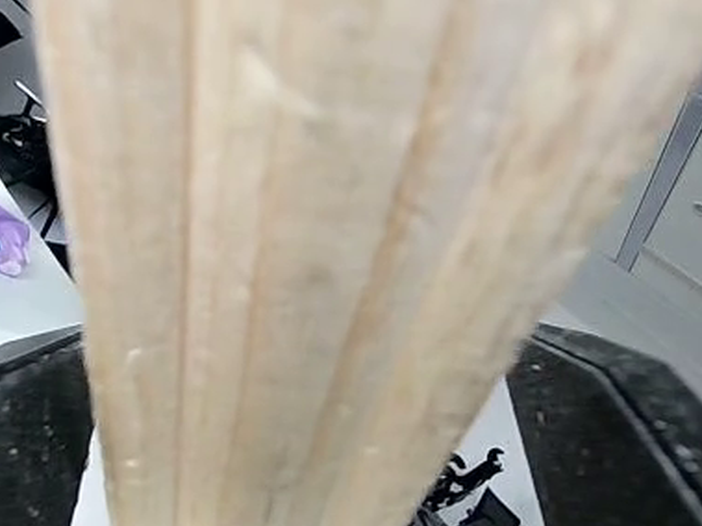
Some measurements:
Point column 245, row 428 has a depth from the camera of 6.7 centimeters.
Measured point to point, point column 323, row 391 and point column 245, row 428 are 1.2 centimeters apart.
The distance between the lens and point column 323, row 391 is 6.4 centimeters.
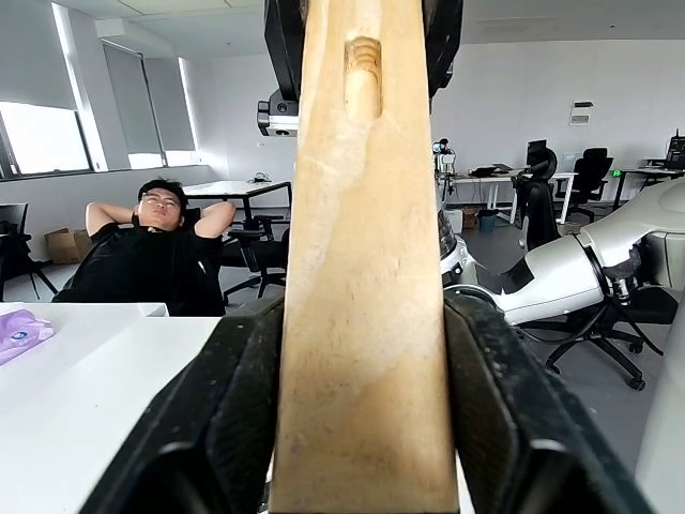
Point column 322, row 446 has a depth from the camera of 6.7 centimeters.
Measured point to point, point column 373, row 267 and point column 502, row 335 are 3.1 centimeters apart.
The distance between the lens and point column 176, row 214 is 143.8 centimeters.
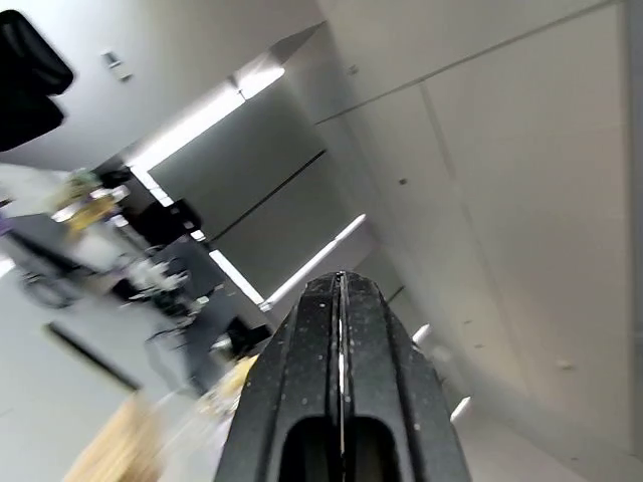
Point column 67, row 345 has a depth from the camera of 54.3 centimeters.
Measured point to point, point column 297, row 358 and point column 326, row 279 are 2.8 centimeters apart.
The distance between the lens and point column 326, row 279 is 8.4 centimeters.
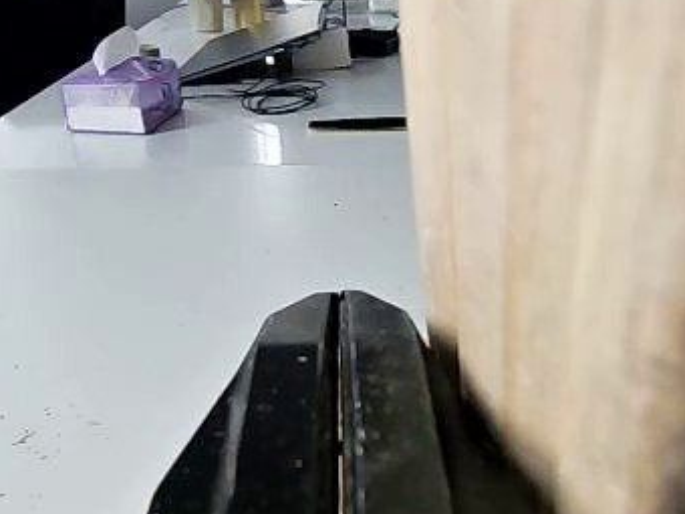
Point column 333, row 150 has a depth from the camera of 66.8 centimeters.
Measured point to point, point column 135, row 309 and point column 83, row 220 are 15.0 centimeters apart.
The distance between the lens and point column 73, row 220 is 49.7 centimeters.
